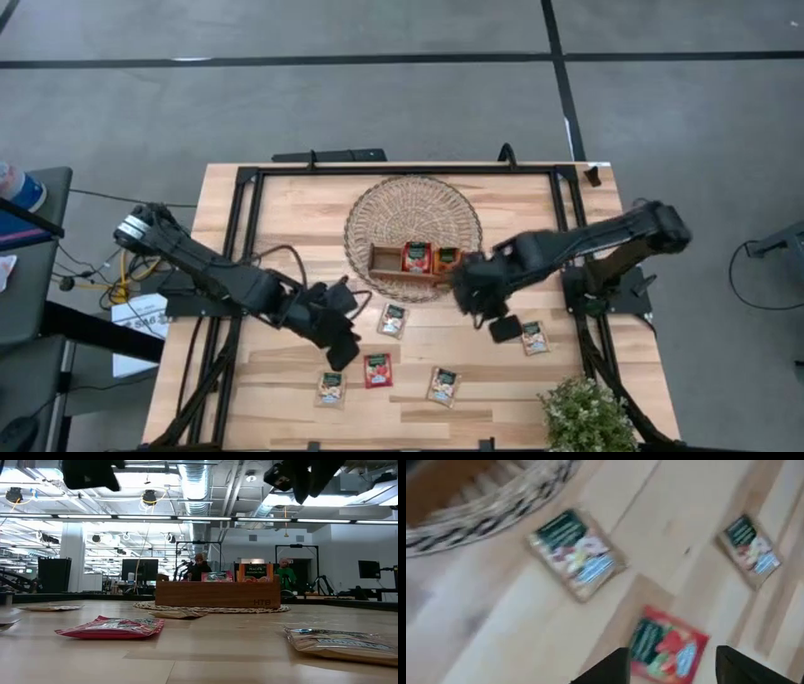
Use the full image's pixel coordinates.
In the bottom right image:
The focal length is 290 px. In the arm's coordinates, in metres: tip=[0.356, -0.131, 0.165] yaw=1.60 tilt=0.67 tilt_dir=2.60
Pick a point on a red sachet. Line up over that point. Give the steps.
Red sachet: at (669, 648)
Spot straight below the gripper: (585, 666)
Error right in the picture ≈ 0.079 m
Error up in the picture ≈ 0.018 m
Picture right, in the arm's axes = (cos(yaw), sin(yaw)) = (cos(1.60), sin(1.60)) = (-0.029, 1.000)
Picture up, in the arm's axes = (-sin(yaw), cos(yaw)) = (-1.000, -0.029)
Move = error right * picture right + error up * picture up = 0.079 * (-0.029, 1.000) + 0.018 * (-1.000, -0.029) = (-0.020, 0.078) m
Goal = tip + move = (0.356, -0.131) + (-0.020, 0.078) = (0.336, -0.053) m
Distance to move = sqrt((-0.020)^2 + 0.078^2) = 0.081 m
Already lined up (within 0.02 m)? 0.081 >= 0.02, so no
